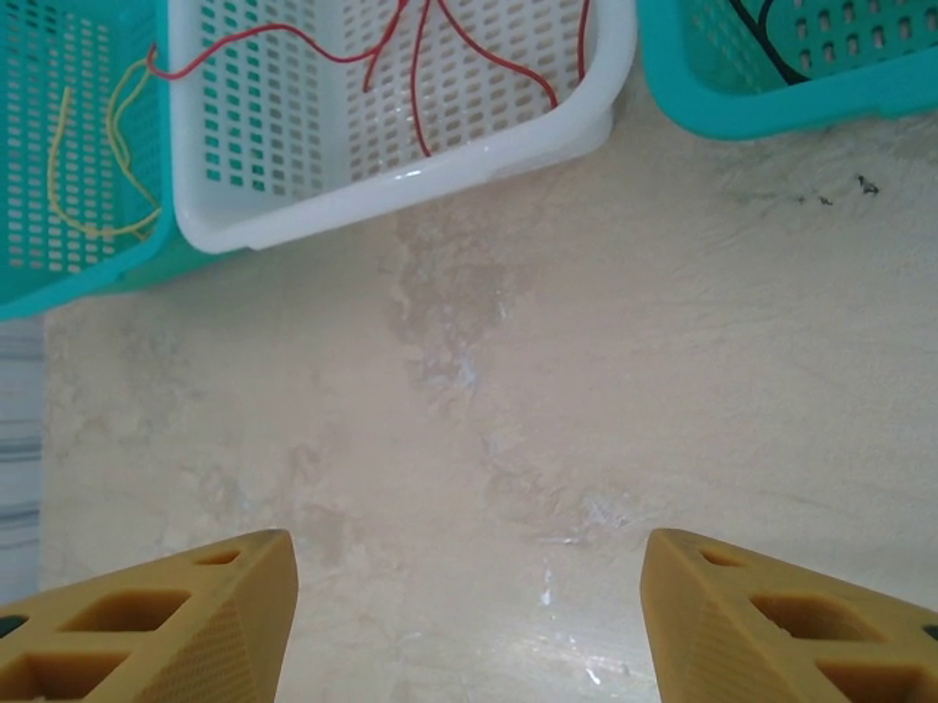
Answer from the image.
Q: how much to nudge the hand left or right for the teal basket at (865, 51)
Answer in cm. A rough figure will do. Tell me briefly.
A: 17cm right to line up with the teal basket at (865, 51).
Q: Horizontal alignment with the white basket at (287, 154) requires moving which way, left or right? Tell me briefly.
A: Left.
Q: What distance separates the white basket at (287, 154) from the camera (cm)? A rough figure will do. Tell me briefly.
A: Somewhere near 38cm.
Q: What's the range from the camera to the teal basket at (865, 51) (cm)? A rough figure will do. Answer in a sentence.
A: It's 25cm away.
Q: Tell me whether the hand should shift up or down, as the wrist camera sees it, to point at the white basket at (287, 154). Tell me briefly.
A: Up, as the camera sees it.
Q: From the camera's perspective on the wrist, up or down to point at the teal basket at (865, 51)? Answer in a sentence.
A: Go up to aim at the teal basket at (865, 51).
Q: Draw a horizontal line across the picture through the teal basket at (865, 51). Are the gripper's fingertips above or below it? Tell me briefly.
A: The gripper's fingertips appear below the teal basket at (865, 51) in the picture.
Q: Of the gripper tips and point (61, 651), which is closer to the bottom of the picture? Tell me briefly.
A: Point (61, 651) is nearer the bottom of the picture than the gripper tips.
